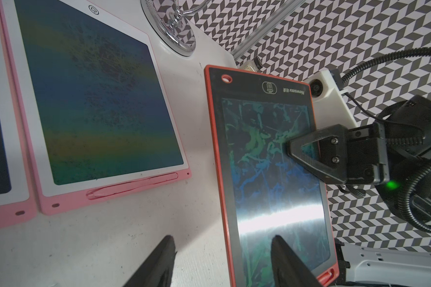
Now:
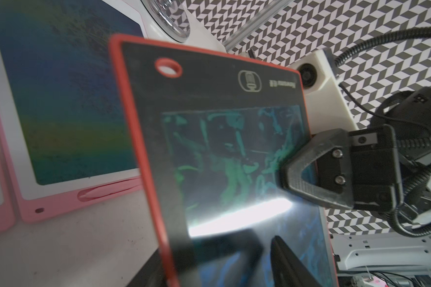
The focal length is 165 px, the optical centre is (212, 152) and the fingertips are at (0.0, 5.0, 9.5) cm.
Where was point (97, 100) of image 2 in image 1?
[106, 114]
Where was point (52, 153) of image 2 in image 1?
[67, 159]
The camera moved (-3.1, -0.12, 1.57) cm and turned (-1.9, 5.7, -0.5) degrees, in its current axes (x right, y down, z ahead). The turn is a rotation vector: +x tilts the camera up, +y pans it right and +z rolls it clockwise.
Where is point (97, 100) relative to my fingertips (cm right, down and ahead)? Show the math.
In image 1: (106, 114)
Lens distortion: small
With the camera's turn undone = (106, 114) rotated by (1.9, -5.7, 0.5) degrees = (80, 104)
Parallax in x = 80 - 97 = -17 px
Pixels from centre = 80 - 212 = -132 px
Depth = (focal length × move right - pixels from centre × move ahead) / parallax = (165 × (-3.1) - (-132) × 1.57) / (-17) = (-511.5 - (-207.24)) / (-17) = -304.26 / (-17) = 17.9 cm
Right of the camera ≈ -12.6 cm
Down from the camera ≈ -5.3 cm
From the fingertips = (right, down, depth) - fingertips = (-12.6, -5.3, 17.9) - (0.0, 5.0, 9.5) = (-12.6, -10.3, 8.4) cm
If I closed now, would that point be between the fingertips? no
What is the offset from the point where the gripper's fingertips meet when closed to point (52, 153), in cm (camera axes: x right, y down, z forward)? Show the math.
In image 1: (67, 159)
Lens distortion: small
With the camera's turn undone = (67, 159) rotated by (1.9, -5.7, 0.5) degrees = (35, 152)
Parallax in x = 35 - 52 = -17 px
Pixels from centre = 35 - 212 = -177 px
Depth = (focal length × move right - pixels from centre × move ahead) / parallax = (165 × (-3.1) - (-177) × 1.57) / (-17) = (-511.5 - (-277.89)) / (-17) = -233.61 / (-17) = 13.7 cm
Right of the camera = (x - centre x) × depth / focal length = (52 - 212) × 13.7 / 165 = -13.3 cm
Down from the camera = (y - centre y) × depth / focal length = (153 - 152) × 13.7 / 165 = 0.1 cm
From the fingertips = (right, down, depth) - fingertips = (-13.3, 0.1, 13.7) - (0.0, 5.0, 9.5) = (-13.3, -4.9, 4.2) cm
If I closed now, would that point be between the fingertips? no
